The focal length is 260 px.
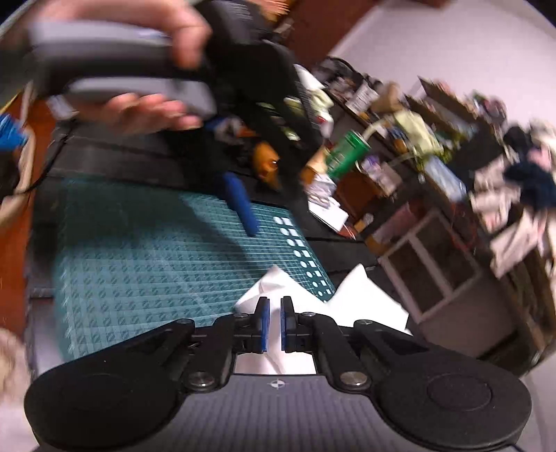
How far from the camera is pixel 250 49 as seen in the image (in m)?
0.126

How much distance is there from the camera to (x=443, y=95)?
121.6cm

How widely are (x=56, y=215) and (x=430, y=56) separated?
2280 mm

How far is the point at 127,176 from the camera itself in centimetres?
21.7

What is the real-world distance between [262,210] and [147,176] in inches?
5.95

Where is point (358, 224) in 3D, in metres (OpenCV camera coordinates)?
(0.423, -0.092, 1.322)

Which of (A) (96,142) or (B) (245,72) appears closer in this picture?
(B) (245,72)

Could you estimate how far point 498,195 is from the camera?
691mm

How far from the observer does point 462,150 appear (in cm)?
91.2

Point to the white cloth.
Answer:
[278,344]

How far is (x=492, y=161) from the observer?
78.2 centimetres

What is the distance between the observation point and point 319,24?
1.603 m

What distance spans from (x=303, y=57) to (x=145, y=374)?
99.13 inches

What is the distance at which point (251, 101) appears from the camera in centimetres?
15.7

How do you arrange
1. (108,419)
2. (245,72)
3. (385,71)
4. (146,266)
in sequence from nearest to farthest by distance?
(108,419) < (245,72) < (146,266) < (385,71)

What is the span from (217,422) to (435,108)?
76.93 inches

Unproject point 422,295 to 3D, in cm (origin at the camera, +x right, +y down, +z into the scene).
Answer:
(76.6, 28.3, 120.9)

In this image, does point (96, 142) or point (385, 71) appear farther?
point (385, 71)

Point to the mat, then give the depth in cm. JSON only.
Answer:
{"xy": [156, 250], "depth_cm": 18.9}
